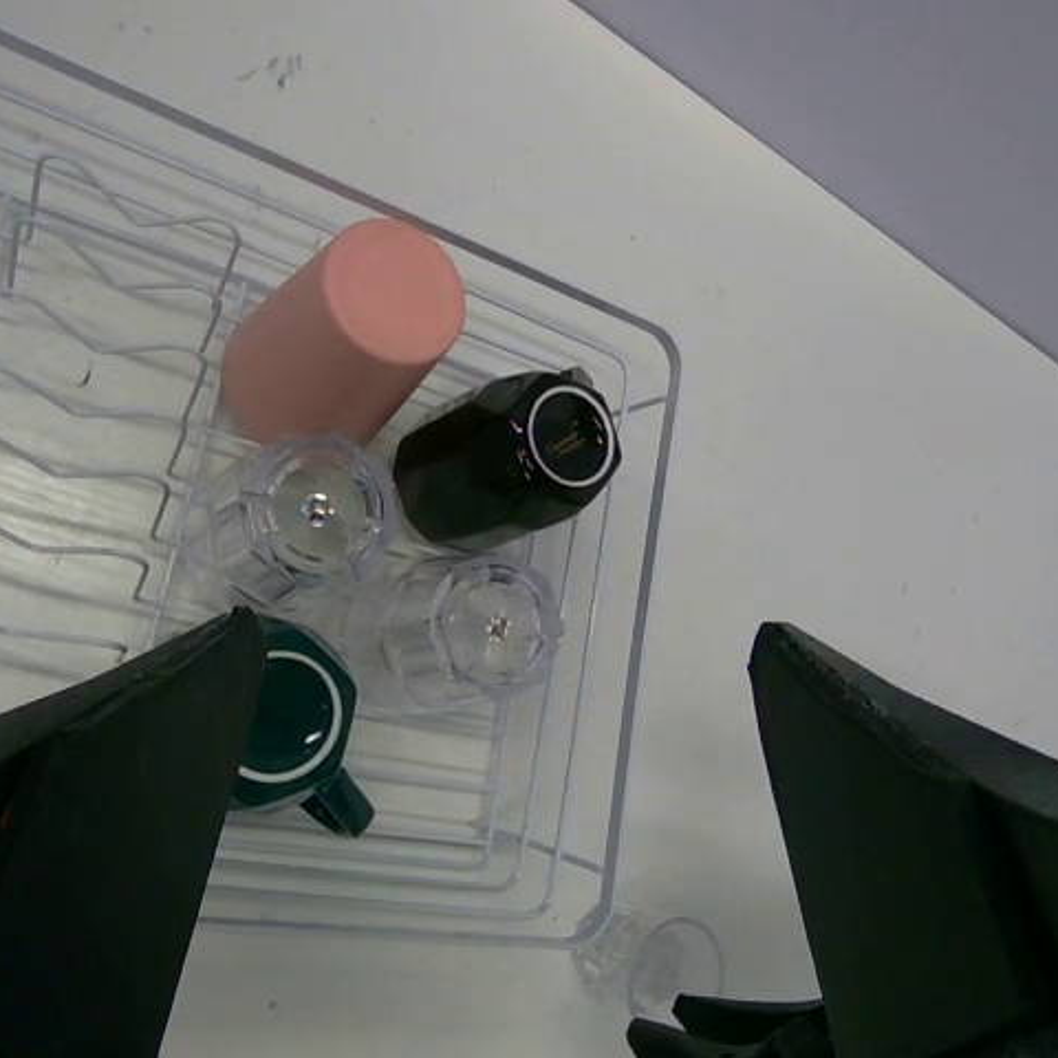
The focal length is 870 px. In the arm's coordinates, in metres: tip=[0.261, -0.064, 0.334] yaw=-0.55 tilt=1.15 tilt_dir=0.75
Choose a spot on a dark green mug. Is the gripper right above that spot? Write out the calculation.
Dark green mug: pixel (305, 715)
Where the gripper would land: (191, 676)
Error right in the picture: about 0.018 m
Error up in the picture: about -0.016 m
Picture right, in the arm's axes = (cos(yaw), sin(yaw)) = (cos(-0.55), sin(-0.55)) = (0.853, -0.523)
Picture up, in the arm's axes = (-sin(yaw), cos(yaw)) = (0.523, 0.853)
Move = error right * picture right + error up * picture up = 0.018 * (0.853, -0.523) + (-0.016) * (0.523, 0.853) = (0.007, -0.023) m
Target = tip + move = (0.261, -0.064) + (0.007, -0.023) = (0.268, -0.087) m
Distance to move = sqrt(0.007^2 + (-0.023)^2) = 0.024 m
Lined up (within 0.02 m)? 0.024 >= 0.02, so no
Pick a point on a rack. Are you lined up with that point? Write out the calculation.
Rack: pixel (49, 276)
Where the gripper would land: (191, 676)
Error right in the picture: about -0.084 m
Error up in the picture: about 0.190 m
Picture right, in the arm's axes = (cos(yaw), sin(yaw)) = (cos(-0.55), sin(-0.55)) = (0.853, -0.523)
Picture up, in the arm's axes = (-sin(yaw), cos(yaw)) = (0.523, 0.853)
Move = error right * picture right + error up * picture up = -0.084 * (0.853, -0.523) + 0.190 * (0.523, 0.853) = (0.028, 0.206) m
Target = tip + move = (0.261, -0.064) + (0.028, 0.206) = (0.289, 0.142) m
Distance to move = sqrt(0.028^2 + 0.206^2) = 0.208 m
Lined up (within 0.02 m)? 0.208 >= 0.02, so no
